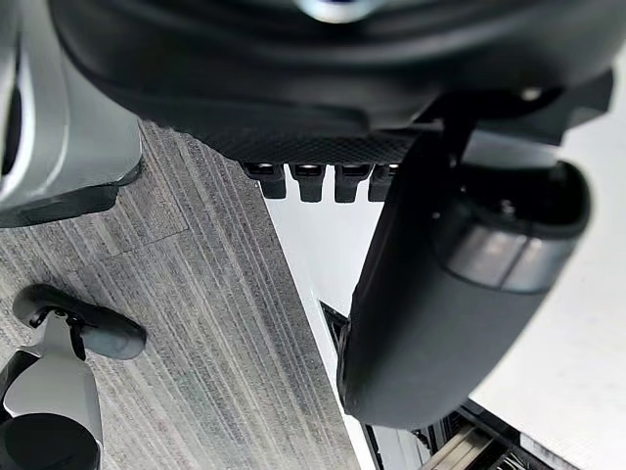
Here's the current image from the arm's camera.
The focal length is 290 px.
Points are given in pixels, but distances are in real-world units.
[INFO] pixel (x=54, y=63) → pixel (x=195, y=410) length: 63 cm
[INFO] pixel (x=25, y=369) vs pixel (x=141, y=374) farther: pixel (x=141, y=374)
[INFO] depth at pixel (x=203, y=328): 57 cm
